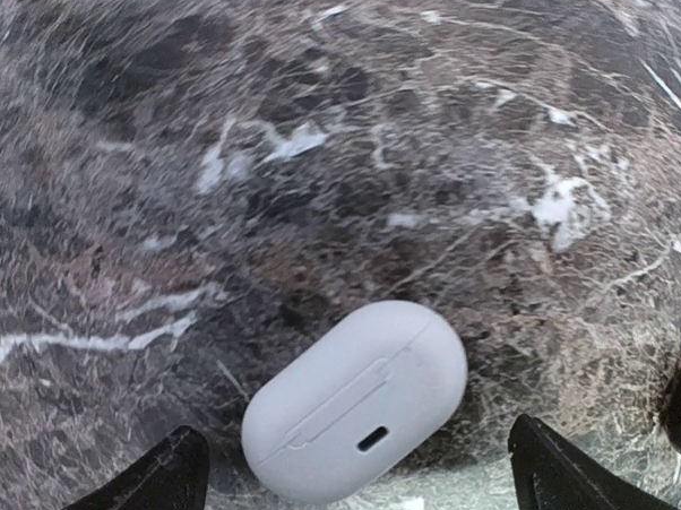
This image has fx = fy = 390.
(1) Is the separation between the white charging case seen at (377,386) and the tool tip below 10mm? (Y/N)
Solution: N
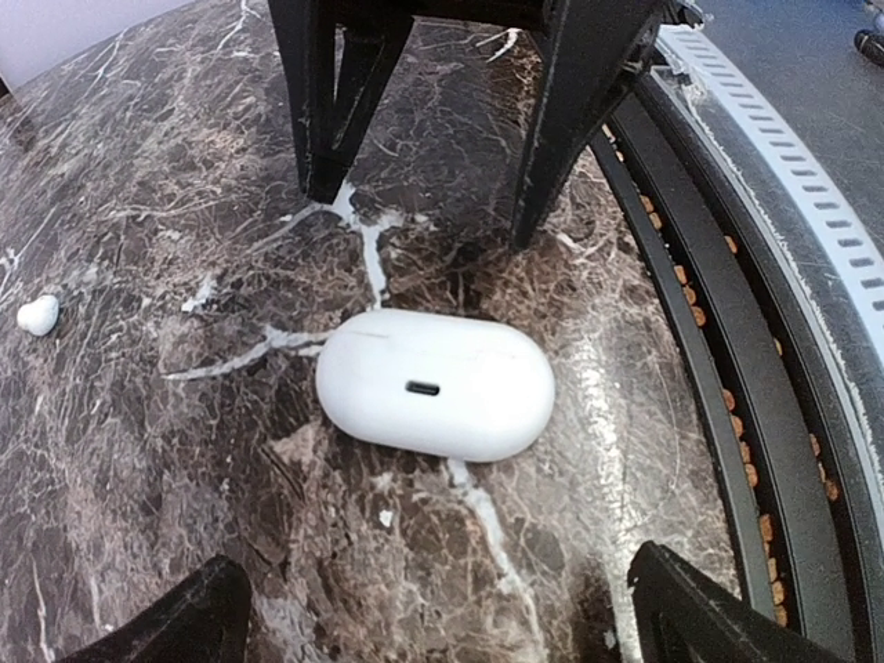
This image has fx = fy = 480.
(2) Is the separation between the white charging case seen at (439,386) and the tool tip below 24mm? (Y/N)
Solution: N
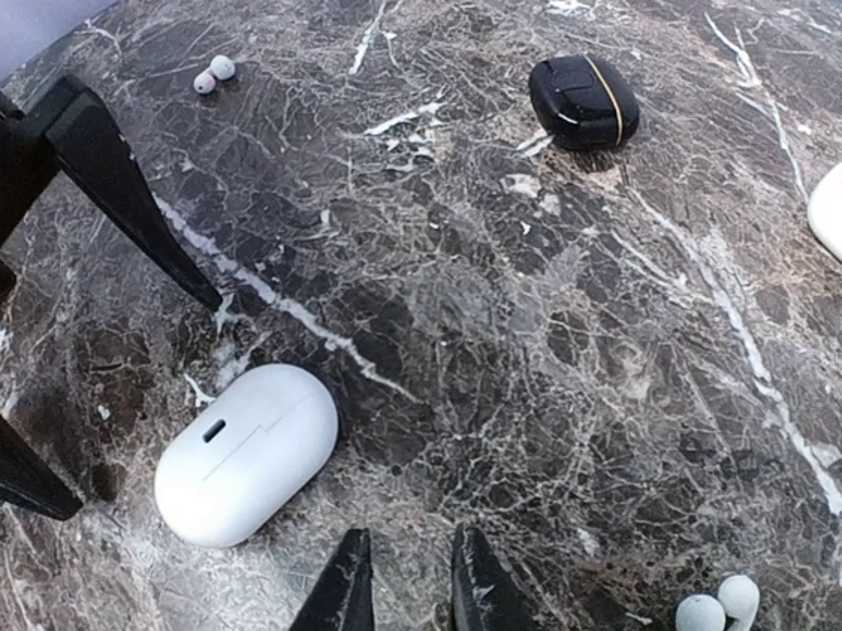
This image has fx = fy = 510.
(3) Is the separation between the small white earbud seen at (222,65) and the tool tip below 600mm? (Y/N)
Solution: Y
